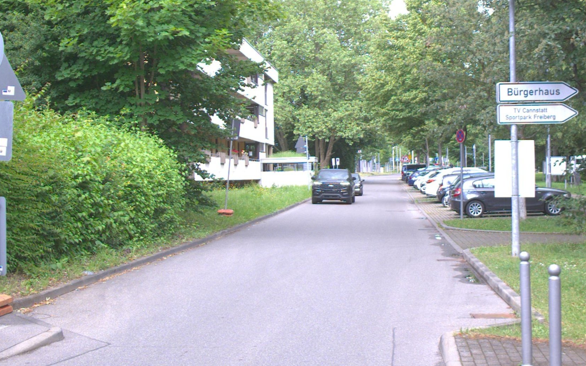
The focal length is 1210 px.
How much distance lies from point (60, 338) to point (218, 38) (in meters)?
20.5

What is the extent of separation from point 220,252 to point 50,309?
10938 mm

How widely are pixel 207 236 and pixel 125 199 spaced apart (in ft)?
23.9

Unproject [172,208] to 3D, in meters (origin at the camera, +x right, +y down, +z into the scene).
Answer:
(-2.41, 0.52, 24.21)

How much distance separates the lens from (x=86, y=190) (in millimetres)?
18787

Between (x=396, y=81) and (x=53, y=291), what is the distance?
4629 cm

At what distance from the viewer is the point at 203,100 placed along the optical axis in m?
29.1

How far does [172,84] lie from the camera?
28.0 meters

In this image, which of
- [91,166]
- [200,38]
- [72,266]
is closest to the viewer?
[72,266]

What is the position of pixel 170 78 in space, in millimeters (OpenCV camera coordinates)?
(-3008, -2563, 29771)

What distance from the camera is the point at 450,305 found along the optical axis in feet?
49.3

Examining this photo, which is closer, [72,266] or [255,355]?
[255,355]

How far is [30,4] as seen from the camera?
28.9 meters

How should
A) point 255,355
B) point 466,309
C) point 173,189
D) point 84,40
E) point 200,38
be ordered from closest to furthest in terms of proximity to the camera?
point 255,355
point 466,309
point 173,189
point 200,38
point 84,40

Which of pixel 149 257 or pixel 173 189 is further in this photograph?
pixel 173 189

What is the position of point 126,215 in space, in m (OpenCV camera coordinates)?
(-2.83, 0.55, 20.47)

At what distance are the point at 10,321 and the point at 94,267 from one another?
5944mm

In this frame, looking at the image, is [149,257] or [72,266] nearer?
[72,266]

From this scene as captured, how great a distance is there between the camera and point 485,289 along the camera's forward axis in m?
17.2

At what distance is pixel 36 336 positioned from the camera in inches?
443

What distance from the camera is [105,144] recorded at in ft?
69.3

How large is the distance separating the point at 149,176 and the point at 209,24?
6.89 meters

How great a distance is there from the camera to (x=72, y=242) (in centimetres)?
1750
